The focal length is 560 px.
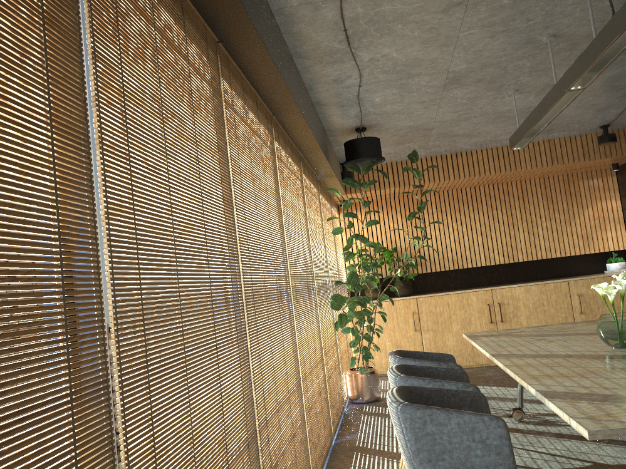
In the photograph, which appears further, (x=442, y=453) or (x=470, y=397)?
(x=470, y=397)

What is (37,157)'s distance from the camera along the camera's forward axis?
4.39 ft

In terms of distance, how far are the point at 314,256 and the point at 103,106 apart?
4.54m

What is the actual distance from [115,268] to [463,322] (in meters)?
8.30

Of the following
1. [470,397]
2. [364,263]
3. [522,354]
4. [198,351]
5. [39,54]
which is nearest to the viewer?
[39,54]

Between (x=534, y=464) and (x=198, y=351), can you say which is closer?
(x=198, y=351)

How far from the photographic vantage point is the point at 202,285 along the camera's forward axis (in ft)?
7.81

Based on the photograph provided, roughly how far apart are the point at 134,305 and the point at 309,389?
3.23 metres

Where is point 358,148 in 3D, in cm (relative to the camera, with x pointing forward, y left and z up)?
(665, -54, 103)

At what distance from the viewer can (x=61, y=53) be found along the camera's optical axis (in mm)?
1513

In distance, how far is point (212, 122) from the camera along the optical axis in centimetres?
284

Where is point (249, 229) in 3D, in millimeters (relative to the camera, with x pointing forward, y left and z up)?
(3328, 383, 30)

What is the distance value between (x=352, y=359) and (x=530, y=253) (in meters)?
4.09

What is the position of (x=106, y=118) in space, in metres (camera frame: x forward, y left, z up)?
(1.73, 0.64, 0.36)

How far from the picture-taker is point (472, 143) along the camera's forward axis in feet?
27.6

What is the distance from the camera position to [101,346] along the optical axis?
1.52 m

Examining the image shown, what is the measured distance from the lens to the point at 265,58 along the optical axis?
345cm

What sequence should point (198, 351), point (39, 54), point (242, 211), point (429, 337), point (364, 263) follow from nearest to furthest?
point (39, 54)
point (198, 351)
point (242, 211)
point (364, 263)
point (429, 337)

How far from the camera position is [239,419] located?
2653 mm

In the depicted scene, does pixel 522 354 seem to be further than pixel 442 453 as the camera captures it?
Yes

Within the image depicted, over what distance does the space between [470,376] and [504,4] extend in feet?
19.4

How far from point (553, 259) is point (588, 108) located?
11.5 feet

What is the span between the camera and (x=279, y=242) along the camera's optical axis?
4250 millimetres
